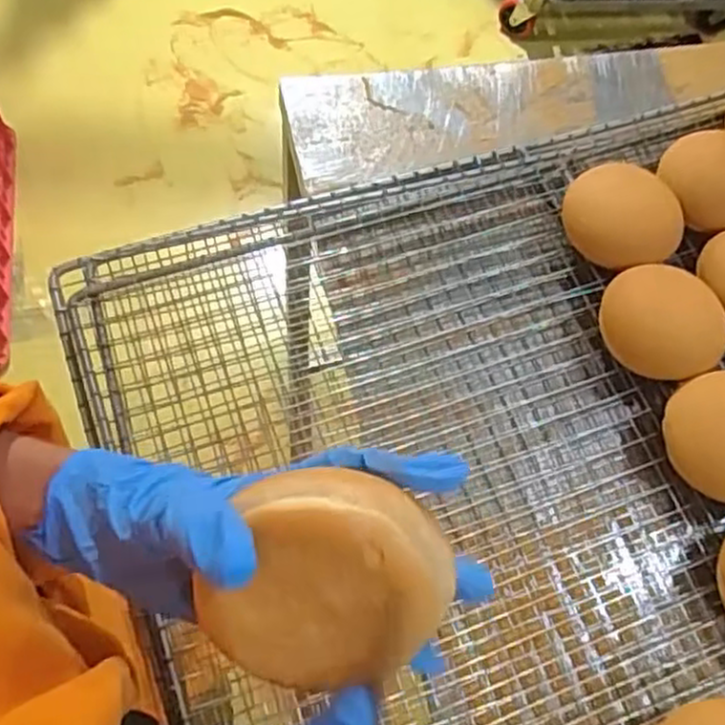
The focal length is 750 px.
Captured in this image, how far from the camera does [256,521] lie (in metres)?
0.272

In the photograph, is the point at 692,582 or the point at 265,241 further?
the point at 265,241

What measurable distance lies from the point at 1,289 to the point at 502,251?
115.8 centimetres

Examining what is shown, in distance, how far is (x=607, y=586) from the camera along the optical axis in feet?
1.782

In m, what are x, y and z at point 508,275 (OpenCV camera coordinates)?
(0.127, -0.075, 0.651)

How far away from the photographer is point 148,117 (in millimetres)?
1778

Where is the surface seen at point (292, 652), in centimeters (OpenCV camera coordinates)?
(-2.7, 11.4, 29.6)

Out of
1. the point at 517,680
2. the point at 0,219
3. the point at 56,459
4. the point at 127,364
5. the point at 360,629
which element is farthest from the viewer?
the point at 0,219

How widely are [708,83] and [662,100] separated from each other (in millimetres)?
54

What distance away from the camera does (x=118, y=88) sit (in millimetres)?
1798

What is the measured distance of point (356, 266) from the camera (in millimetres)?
639

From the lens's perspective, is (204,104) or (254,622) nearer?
(254,622)

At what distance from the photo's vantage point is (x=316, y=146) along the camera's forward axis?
699 millimetres

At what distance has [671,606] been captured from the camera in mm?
537

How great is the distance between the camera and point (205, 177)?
1741mm

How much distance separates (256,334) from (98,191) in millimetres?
1294

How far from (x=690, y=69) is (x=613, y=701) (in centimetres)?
61.6

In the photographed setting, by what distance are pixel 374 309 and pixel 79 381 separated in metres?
0.238

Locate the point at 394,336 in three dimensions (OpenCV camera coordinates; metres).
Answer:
(0.027, -0.021, 0.616)

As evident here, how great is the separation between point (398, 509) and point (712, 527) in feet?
1.251

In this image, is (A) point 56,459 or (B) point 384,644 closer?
(B) point 384,644

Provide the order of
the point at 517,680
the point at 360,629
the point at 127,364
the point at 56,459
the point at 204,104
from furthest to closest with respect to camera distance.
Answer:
the point at 204,104 > the point at 127,364 > the point at 517,680 > the point at 56,459 > the point at 360,629

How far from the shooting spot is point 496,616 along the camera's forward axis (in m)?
0.528
